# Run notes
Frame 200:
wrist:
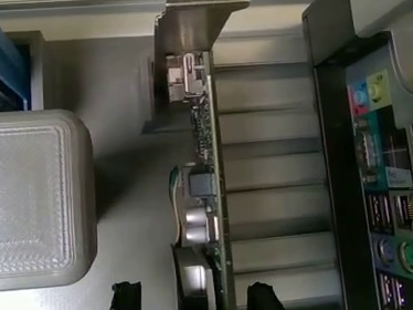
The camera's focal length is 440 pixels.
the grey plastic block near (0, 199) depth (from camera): 0.06 metres
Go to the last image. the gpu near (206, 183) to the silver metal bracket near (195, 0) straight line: 0.06 metres
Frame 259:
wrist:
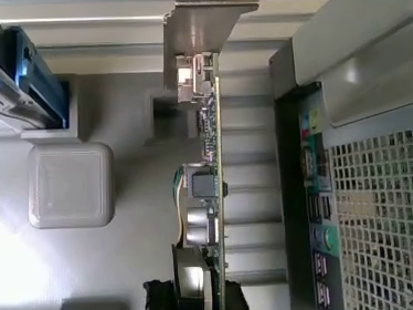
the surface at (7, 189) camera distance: 0.27 metres
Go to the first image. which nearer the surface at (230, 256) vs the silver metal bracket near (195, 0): The silver metal bracket near (195, 0)
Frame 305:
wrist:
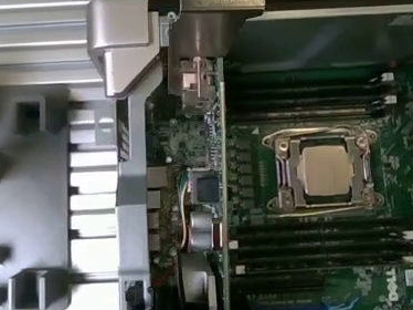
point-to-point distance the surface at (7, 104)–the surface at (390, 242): 0.36 metres
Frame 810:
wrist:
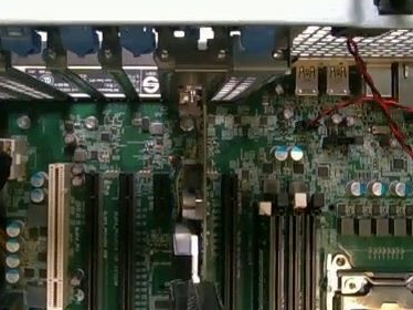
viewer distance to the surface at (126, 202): 0.25 metres
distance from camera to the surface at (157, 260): 0.27 metres
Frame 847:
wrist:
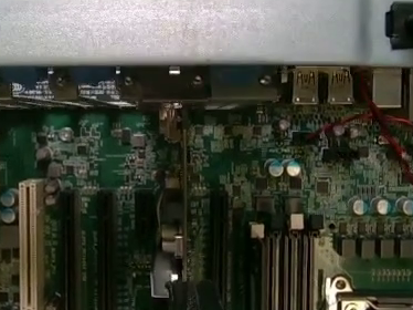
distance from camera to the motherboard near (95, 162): 0.24 metres
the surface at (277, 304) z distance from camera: 0.25 metres
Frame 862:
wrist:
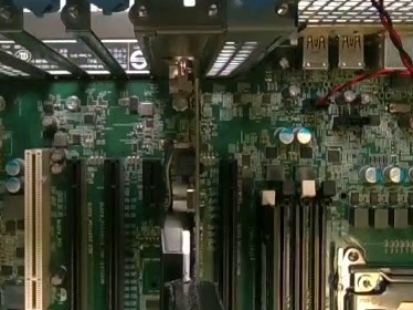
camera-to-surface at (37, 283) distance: 0.22 metres
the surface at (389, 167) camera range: 0.24 metres
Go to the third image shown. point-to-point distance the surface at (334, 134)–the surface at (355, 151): 0.02 metres
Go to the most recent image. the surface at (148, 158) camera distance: 0.23 metres
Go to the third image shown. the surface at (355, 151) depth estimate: 0.39 metres
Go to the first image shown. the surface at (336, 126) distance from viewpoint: 0.21 metres
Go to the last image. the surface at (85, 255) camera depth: 0.23 metres
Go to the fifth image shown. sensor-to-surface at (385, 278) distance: 0.25 metres
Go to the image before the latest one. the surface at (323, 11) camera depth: 0.09 metres
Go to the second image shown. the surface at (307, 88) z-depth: 0.26 metres
